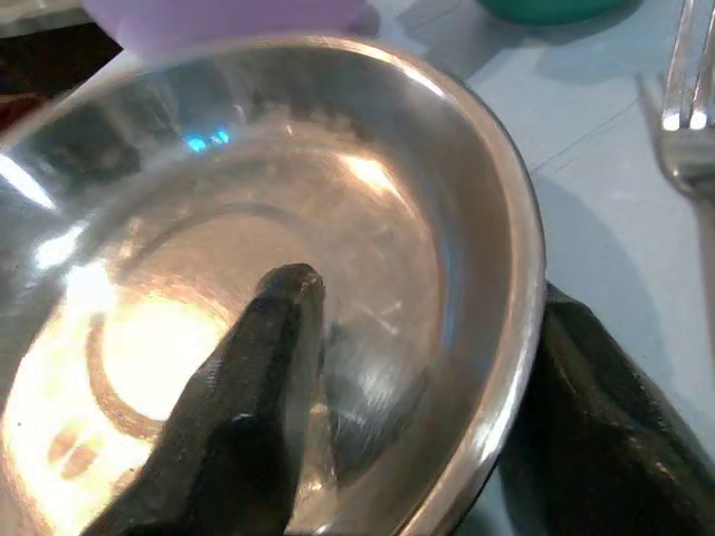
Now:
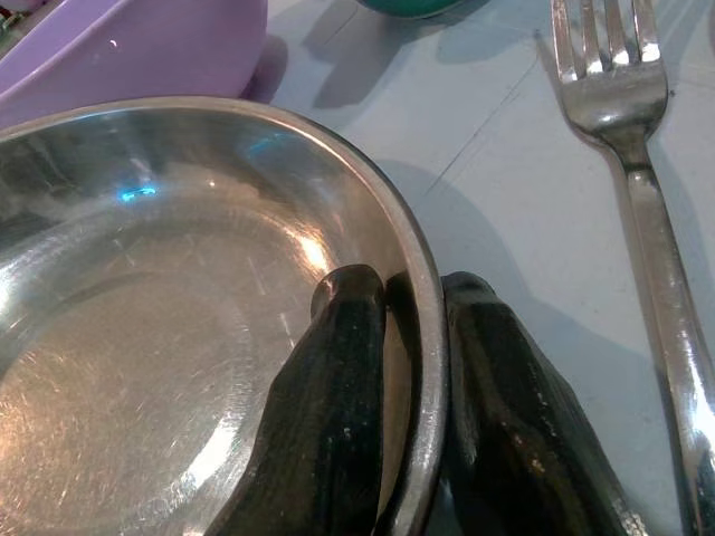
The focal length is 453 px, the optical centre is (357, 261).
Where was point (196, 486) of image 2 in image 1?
hidden
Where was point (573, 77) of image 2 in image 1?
[675, 125]
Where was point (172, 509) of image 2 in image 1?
hidden
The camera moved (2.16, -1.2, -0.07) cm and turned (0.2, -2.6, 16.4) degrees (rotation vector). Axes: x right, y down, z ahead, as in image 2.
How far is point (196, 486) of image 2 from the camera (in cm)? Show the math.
Match in image 1: hidden, so can't triangulate
Depth ≈ 10.2 cm
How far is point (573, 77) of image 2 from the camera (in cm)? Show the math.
Match in image 1: (675, 125)
Lens distortion: small
Without the rotation = (675, 125) rotated by (-0.2, 2.6, -16.4) degrees = (652, 33)
Disparity in x = 652 − 573 = 79 px
Pixels from centre = 652 − 357 = 295 px
Depth = (focal length × move right − pixels from centre × move ahead) ÷ disparity = (453 × 2.16 − 295 × (-0.07)) ÷ 79 = (978.48 − (-20.65)) ÷ 79 = 999.13 ÷ 79 = 12.6 cm
